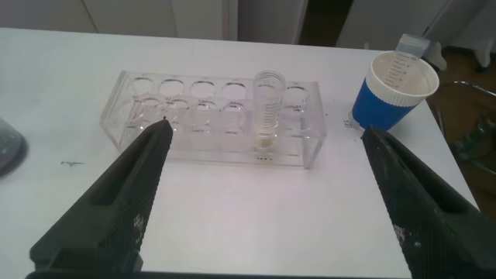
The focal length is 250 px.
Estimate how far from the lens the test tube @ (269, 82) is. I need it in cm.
Estimated at 24 cm.
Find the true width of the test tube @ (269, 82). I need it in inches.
Best guess: 1 in.
